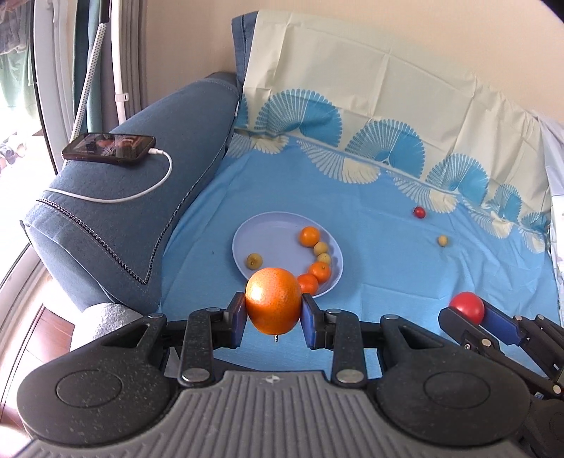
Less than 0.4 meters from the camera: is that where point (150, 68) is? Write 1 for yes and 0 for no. 0
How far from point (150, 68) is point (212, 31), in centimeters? about 30.8 centimeters
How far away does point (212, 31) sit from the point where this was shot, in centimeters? about 71.4 centimeters
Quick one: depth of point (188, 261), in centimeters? about 42.6 centimeters
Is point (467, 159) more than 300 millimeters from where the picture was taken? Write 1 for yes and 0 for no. 1
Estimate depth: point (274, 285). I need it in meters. about 0.127 meters
